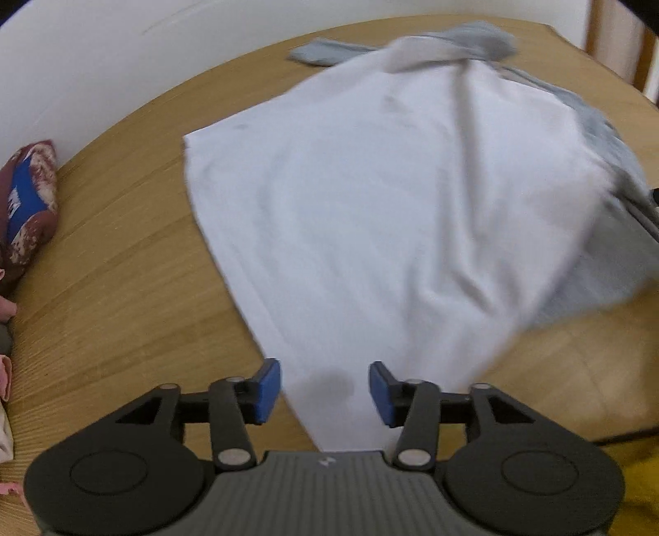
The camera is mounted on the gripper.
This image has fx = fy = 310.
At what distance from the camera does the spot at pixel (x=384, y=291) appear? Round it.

about 7 in

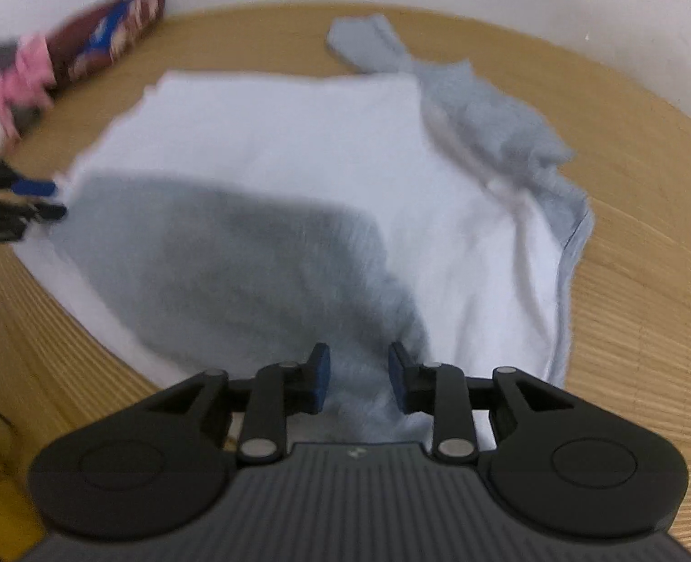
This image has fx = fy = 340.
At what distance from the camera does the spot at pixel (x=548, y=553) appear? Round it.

about 1 in

